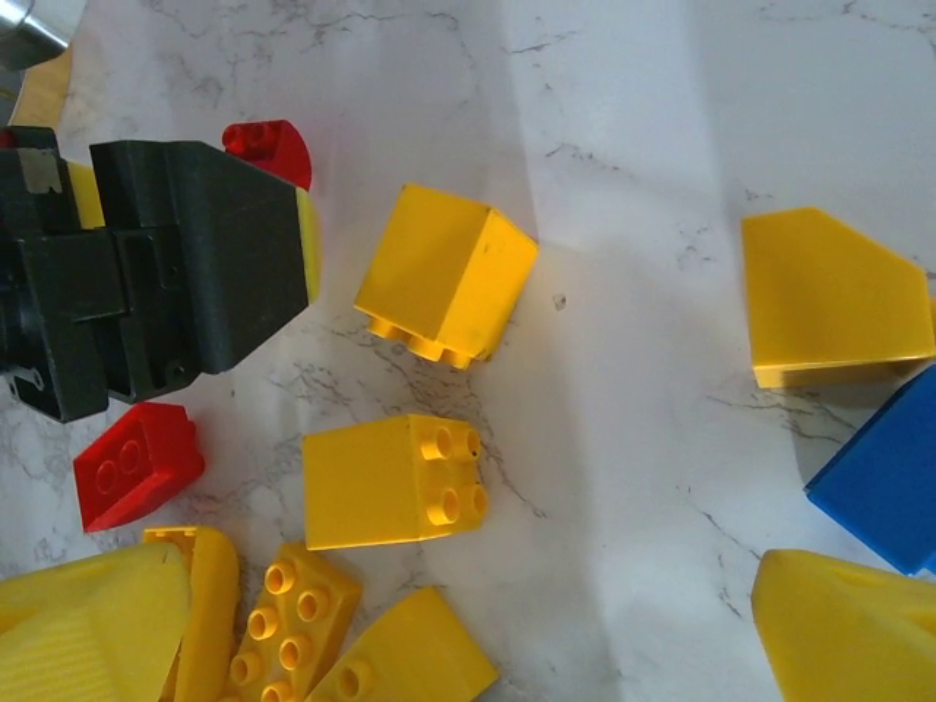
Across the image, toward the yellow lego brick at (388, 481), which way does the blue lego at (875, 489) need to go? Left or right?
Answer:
left
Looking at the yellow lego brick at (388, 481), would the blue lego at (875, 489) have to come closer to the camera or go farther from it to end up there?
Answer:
farther
